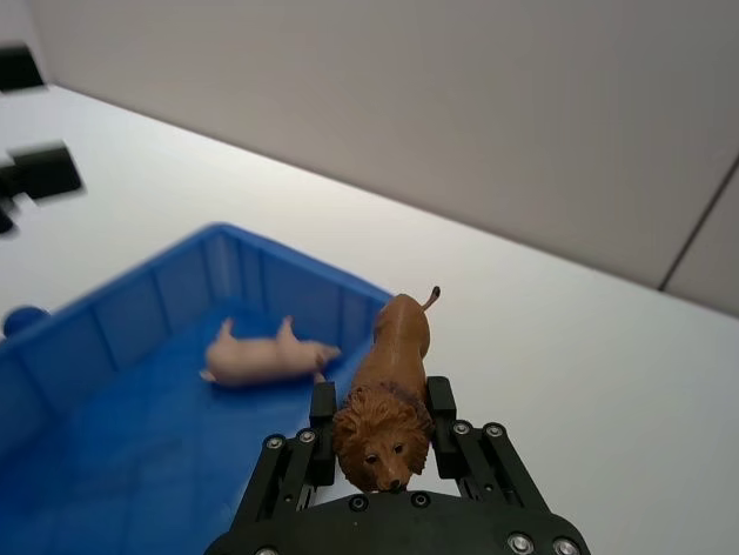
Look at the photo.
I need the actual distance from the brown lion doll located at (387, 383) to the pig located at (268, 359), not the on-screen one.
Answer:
18.7 centimeters.
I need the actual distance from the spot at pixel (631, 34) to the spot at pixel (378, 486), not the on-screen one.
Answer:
41.3 centimeters.
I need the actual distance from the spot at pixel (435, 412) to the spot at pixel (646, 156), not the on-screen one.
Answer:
37.9 centimeters.
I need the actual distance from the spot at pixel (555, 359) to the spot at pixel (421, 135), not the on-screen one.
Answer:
27.8 centimeters.
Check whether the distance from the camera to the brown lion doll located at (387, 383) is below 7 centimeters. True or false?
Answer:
False.
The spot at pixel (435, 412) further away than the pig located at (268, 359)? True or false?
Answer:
False.
